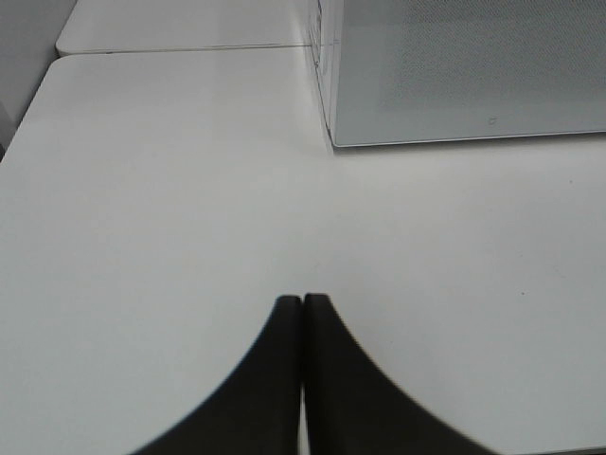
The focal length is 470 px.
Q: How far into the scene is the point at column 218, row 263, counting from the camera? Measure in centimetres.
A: It's 42.7 centimetres away.
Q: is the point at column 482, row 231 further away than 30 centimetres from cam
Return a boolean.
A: true
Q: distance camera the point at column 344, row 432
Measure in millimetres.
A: The depth is 63 millimetres.
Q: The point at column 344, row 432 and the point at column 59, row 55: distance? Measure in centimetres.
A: I'd say 75.1 centimetres.
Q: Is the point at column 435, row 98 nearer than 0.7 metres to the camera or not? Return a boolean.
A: true
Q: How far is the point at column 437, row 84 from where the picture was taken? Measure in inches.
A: It's 18.0 inches away.
